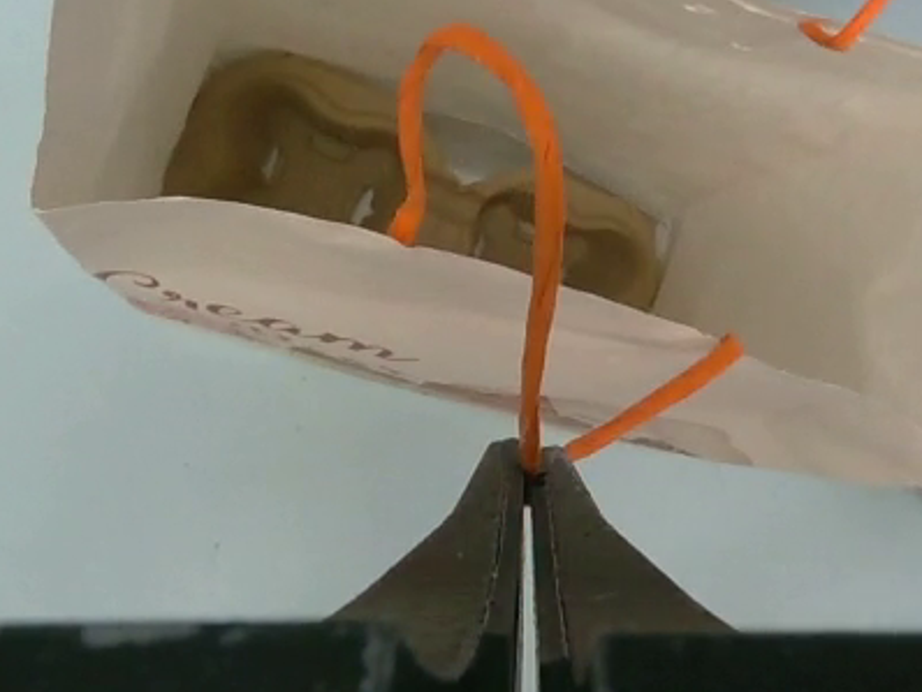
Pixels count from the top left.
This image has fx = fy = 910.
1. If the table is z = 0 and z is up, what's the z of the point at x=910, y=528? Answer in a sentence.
Measured up from the table, the point at x=910, y=528 is at 0.0 centimetres.
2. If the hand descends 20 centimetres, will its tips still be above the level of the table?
yep
